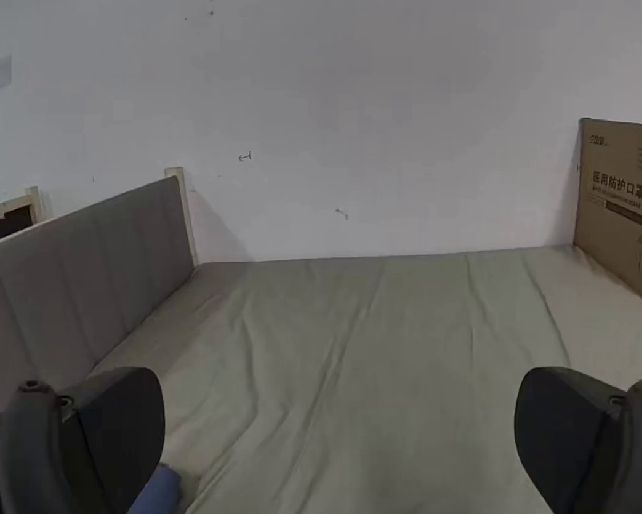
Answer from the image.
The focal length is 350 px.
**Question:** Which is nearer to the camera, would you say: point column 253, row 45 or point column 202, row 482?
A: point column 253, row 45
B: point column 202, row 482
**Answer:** B

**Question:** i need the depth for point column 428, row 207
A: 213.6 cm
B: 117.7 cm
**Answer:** B

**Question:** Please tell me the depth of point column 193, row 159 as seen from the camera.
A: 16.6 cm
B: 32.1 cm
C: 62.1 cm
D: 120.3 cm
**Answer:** D

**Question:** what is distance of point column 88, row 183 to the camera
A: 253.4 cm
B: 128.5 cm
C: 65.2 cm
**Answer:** B

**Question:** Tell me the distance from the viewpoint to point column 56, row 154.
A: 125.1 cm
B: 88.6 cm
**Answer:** A

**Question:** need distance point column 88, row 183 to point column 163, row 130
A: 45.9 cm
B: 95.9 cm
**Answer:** A

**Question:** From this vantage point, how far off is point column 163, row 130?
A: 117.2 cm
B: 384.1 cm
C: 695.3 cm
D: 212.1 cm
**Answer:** A

